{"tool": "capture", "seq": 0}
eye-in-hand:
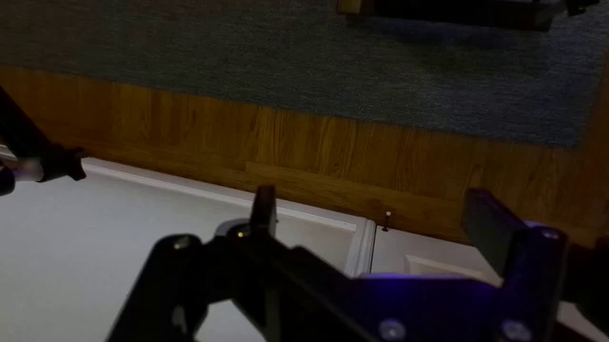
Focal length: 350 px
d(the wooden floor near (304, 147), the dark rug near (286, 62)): 0.37 meters
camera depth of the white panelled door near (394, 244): 1.38 meters
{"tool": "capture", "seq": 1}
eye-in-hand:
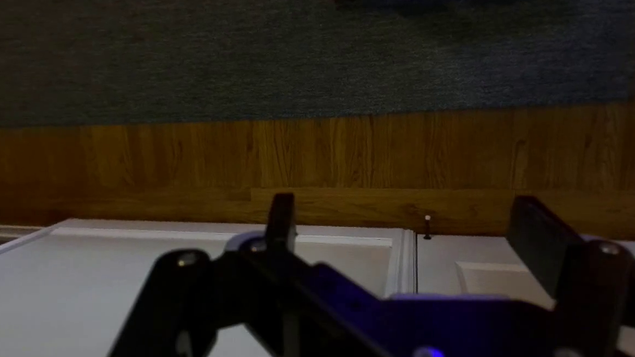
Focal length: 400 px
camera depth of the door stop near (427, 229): 1.45 meters
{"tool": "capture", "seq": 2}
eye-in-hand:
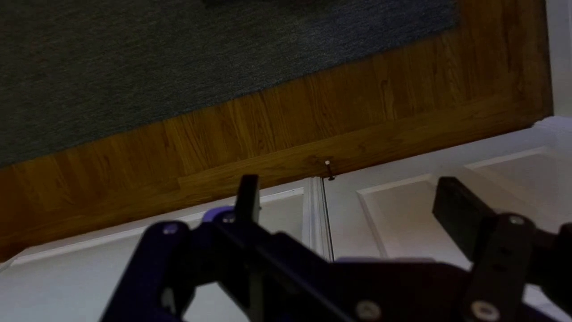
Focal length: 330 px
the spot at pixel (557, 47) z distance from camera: 1.30 meters
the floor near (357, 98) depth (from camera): 1.37 meters
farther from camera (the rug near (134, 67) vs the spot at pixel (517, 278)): The rug near (134, 67)
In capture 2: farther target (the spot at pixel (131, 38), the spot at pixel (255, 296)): The spot at pixel (131, 38)
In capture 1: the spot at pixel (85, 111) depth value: 1.68 meters
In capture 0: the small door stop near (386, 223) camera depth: 1.53 meters
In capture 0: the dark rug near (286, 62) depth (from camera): 1.48 meters
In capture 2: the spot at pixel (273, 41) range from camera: 1.30 meters
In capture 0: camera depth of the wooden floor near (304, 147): 1.55 meters
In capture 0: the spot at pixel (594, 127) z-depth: 1.27 meters
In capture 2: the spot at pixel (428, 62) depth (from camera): 1.33 meters
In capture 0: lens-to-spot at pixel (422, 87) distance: 1.36 meters
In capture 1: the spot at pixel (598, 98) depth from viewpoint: 1.23 meters
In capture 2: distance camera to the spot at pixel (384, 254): 0.77 meters
